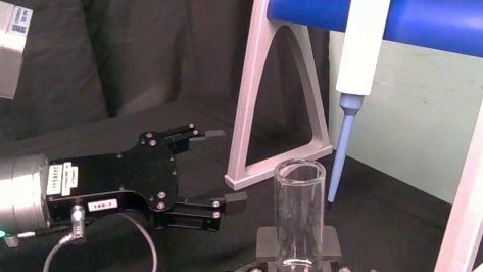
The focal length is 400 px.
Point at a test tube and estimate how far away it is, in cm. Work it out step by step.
Pixel: (294, 211)
Endpoints: (278, 240), (322, 240)
Span in pixels = 322 - 278 = 44 px
True span ≈ 1.6 cm
Distance = focal length * true span / span in pixels = 400 * 1.6 / 44 = 14.5 cm
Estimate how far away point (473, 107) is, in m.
0.733
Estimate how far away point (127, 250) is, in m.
0.407
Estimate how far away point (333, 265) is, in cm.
14.4
